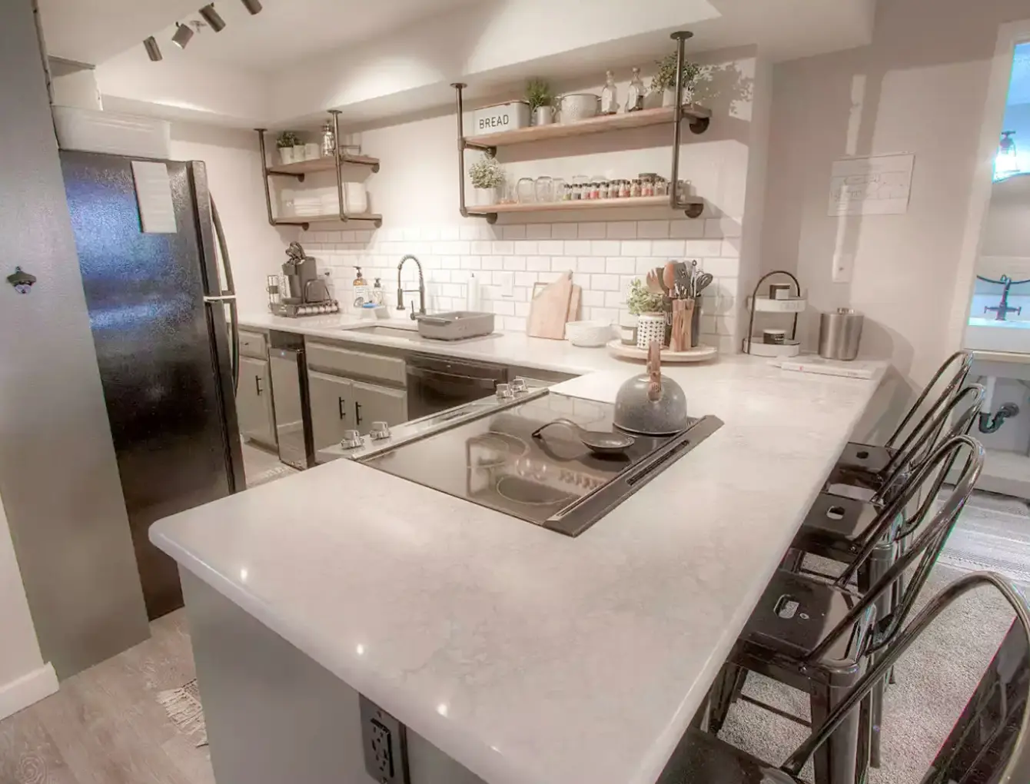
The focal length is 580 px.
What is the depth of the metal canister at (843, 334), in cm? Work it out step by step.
Opposite edges: (841, 307), (841, 360)
True span: about 22.8 cm
Span in the image = 360 - 307 = 53 px
Distance from the camera = focal length * true span / span in the image = 580 * 22.8 / 53 = 249.5 cm
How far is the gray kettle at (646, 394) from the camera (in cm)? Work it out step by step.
Opposite edges: (654, 341), (654, 436)
True span: about 25.2 cm
Span in the image = 436 - 341 = 95 px
Distance from the camera = focal length * true span / span in the image = 580 * 25.2 / 95 = 153.9 cm
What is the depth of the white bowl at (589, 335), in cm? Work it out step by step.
Opposite edges: (565, 334), (613, 334)
True span: about 24.3 cm
Span in the image = 613 - 565 = 48 px
Distance from the camera = focal length * true span / span in the image = 580 * 24.3 / 48 = 293.6 cm
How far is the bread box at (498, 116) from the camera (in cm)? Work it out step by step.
Opposite edges: (472, 122), (530, 112)
True span: about 30.1 cm
Span in the image = sqrt((530 - 472)^2 + (122 - 112)^2) = 59 px
Distance from the camera = focal length * true span / span in the image = 580 * 30.1 / 59 = 295.9 cm
